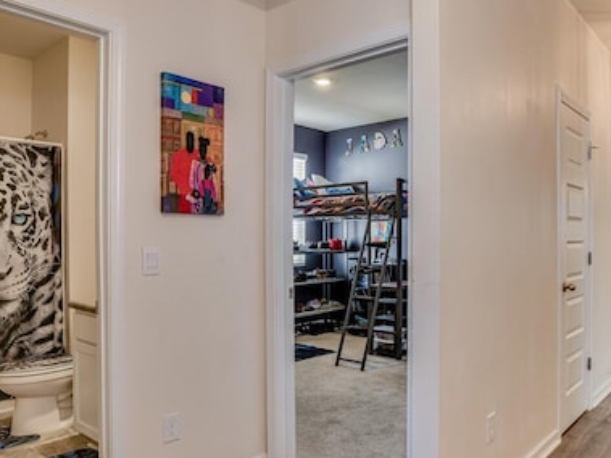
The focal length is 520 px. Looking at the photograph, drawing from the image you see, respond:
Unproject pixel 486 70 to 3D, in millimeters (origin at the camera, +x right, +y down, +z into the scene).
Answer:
(791, -694, 2191)

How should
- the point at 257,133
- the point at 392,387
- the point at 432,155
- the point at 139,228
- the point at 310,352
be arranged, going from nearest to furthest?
the point at 432,155 < the point at 139,228 < the point at 257,133 < the point at 392,387 < the point at 310,352

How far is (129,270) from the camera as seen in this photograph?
2.21 meters

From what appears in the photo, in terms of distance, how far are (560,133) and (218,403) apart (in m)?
2.40

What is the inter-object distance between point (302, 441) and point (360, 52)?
2171 millimetres

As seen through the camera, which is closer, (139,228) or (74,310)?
(139,228)

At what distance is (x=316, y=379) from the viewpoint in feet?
14.4

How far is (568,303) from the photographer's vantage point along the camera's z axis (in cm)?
302

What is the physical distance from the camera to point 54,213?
3986 millimetres

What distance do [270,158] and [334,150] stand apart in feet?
16.5

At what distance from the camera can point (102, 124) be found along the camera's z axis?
2194mm

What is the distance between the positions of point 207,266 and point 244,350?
48 cm

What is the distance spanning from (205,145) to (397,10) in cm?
103

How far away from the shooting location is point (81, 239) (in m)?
3.73

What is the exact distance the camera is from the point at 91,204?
3.62m

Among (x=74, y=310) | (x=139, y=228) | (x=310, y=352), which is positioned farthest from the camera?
(x=310, y=352)

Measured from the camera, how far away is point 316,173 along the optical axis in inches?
301

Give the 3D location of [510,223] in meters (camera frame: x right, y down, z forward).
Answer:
(0.97, -0.03, 2.35)

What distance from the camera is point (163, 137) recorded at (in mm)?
2322

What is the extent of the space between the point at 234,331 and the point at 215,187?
697mm

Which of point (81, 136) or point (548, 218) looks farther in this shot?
point (81, 136)

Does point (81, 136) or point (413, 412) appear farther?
point (81, 136)

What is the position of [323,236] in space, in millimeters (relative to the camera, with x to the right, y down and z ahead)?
(276, 108, 7401)
